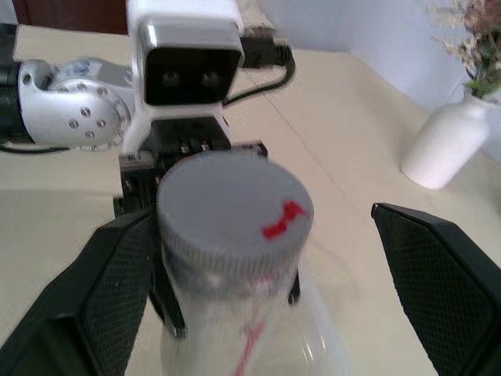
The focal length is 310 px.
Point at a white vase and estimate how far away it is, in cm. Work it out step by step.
Pixel: (455, 132)
Endpoints: (426, 123), (472, 155)
Size in pixels = sqrt((472 - 426)**2 + (155 - 123)**2) = 56 px
True size ~ 7.6 cm
Depth = focal length * true size / size in pixels = 310 * 7.6 / 56 = 42.1 cm
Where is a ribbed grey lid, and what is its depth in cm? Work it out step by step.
Pixel: (236, 215)
Endpoints: (158, 204), (311, 224)
Size in pixels = sqrt((311 - 158)**2 + (224 - 204)**2) = 154 px
True size ~ 4.3 cm
Depth = focal length * true size / size in pixels = 310 * 4.3 / 154 = 8.7 cm
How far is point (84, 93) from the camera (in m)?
0.199
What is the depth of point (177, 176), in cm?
9.6
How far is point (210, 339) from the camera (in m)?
0.101
